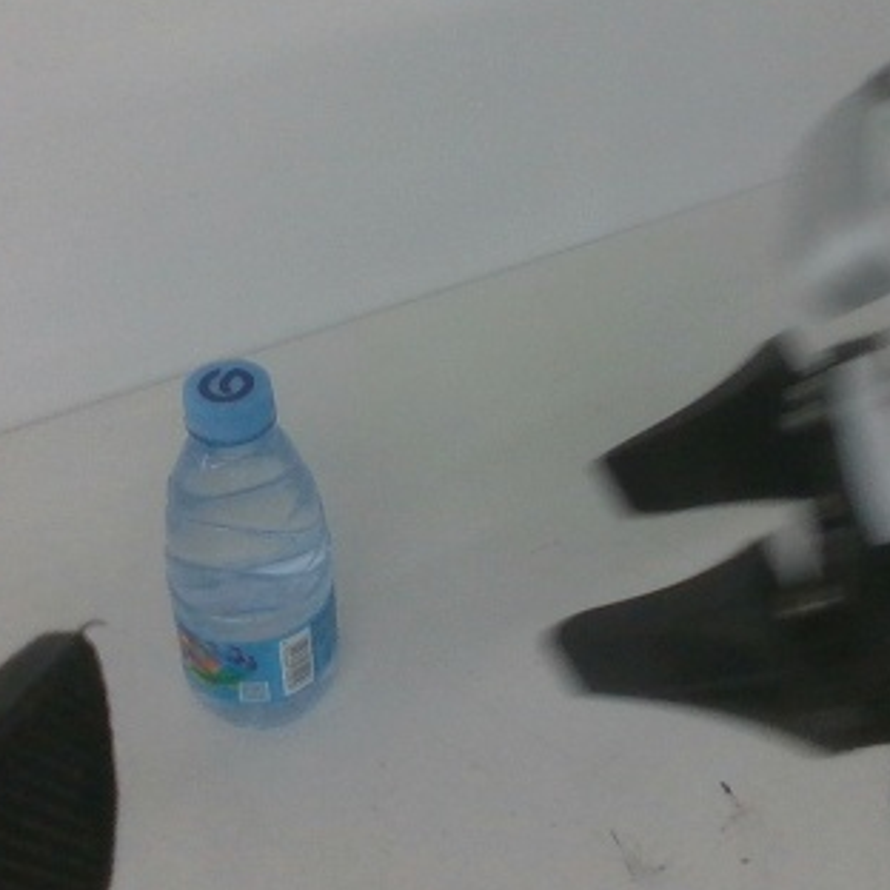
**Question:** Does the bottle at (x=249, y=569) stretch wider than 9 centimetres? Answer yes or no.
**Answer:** No

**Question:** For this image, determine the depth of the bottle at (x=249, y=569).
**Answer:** ~47.4 centimetres

